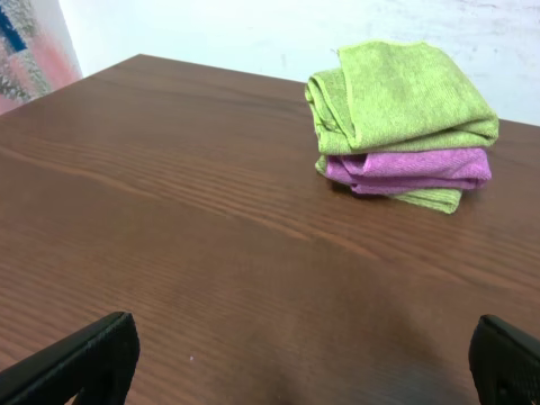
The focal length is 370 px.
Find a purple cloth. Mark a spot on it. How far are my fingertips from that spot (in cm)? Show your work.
Where the fingertips would meet: pixel (296, 332), depth ≈ 9.5 cm
Purple cloth: pixel (381, 172), depth ≈ 32.1 cm
Ahead = object depth − fingertip depth = 32.1 − 9.5 = 22.6 cm
Right of the fingertips ≈ 7.2 cm
Down from the fingertips ≈ -6.0 cm
Distance = √(ahead² + right² + down²) = √(22.6² + 7.2² + (-6.0)²) = 24.5 cm
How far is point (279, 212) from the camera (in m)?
0.359
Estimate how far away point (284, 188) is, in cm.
38.9
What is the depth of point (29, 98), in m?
0.742
